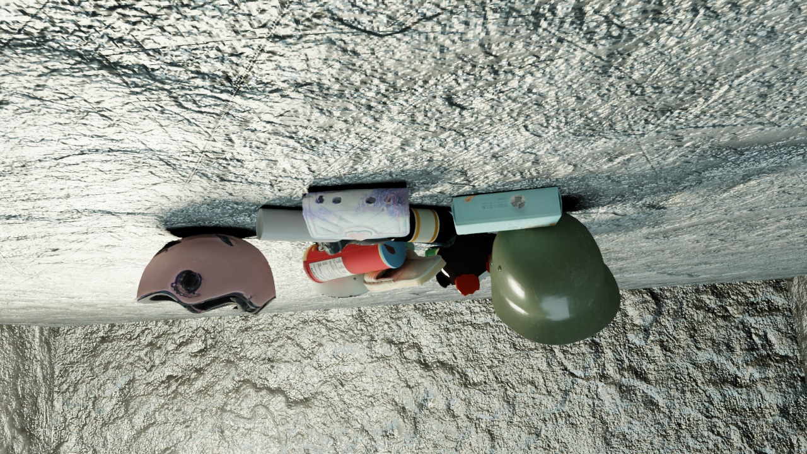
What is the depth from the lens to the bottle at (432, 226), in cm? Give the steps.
Edge pixels: (391, 238), (464, 235)
Physical span across the line of sight ≈ 13.0 cm
Span in the image = √((464 − 391)² + (238 − 235)²) = 73 px
Focal length ≈ 580 px
Distance = focal length × physical span ÷ span in the image = 580 × 13.0 ÷ 73 = 103.3 cm
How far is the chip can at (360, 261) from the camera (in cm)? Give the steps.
Edge pixels: (303, 263), (404, 259)
Physical span across the line of sight ≈ 21.1 cm
Span in the image = √((404 − 303)² + (263 − 259)²) = 101 px
Distance = focal length × physical span ÷ span in the image = 580 × 21.1 ÷ 101 = 121.2 cm
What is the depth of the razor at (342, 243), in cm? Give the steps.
Edge pixels: (318, 248), (389, 240)
Physical span across the line of sight ≈ 13.2 cm
Span in the image = √((389 − 318)² + (248 − 240)²) = 71 px
Distance = focal length × physical span ÷ span in the image = 580 × 13.2 ÷ 71 = 107.8 cm
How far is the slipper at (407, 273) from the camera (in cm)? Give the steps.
Edge pixels: (373, 291), (436, 255)
Physical span across the line of sight ≈ 15.2 cm
Span in the image = √((436 − 373)² + (291 − 255)²) = 73 px
Distance = focal length × physical span ÷ span in the image = 580 × 15.2 ÷ 73 = 120.8 cm
